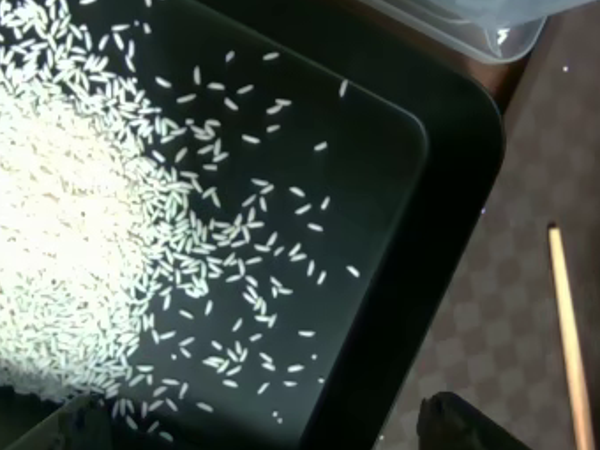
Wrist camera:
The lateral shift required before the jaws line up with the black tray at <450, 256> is seventy-one millimetres to the right.
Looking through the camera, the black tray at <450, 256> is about two hundred thirteen millimetres away.
